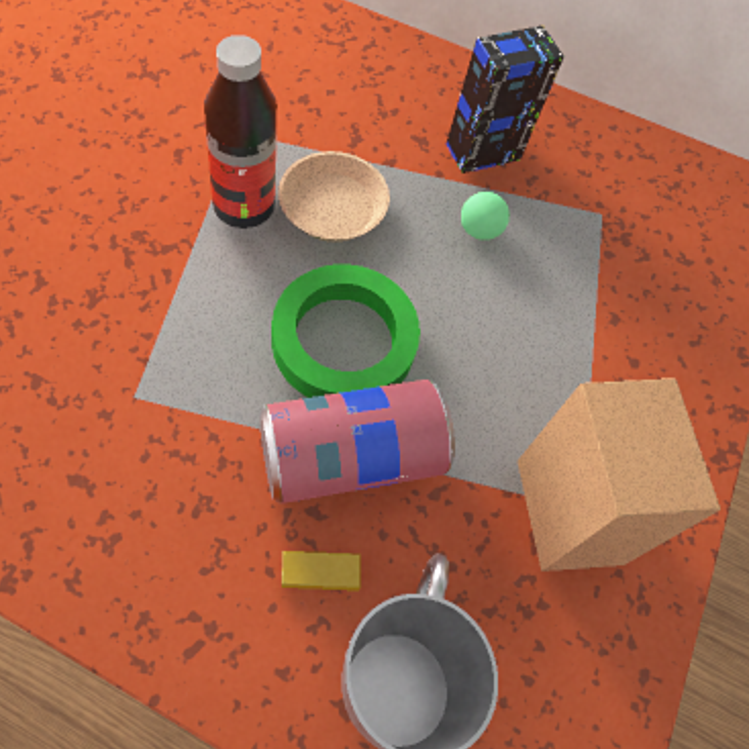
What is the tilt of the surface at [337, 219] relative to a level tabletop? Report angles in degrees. 0 deg
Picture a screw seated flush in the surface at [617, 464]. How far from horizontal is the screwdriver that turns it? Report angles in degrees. 89 deg
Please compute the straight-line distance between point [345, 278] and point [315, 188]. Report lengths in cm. 11 centimeters
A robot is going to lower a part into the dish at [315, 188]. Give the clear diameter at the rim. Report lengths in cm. 9 centimeters
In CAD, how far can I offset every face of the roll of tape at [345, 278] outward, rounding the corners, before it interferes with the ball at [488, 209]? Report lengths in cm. 9 centimeters
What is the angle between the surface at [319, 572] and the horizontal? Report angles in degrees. 0 deg
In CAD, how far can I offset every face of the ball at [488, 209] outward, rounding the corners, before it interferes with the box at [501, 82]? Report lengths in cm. 4 centimeters
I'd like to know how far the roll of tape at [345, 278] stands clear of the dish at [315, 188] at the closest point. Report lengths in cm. 3 centimeters
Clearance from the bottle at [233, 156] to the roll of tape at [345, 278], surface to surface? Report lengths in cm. 7 centimeters
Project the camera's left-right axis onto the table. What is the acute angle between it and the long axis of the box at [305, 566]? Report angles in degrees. 0 deg
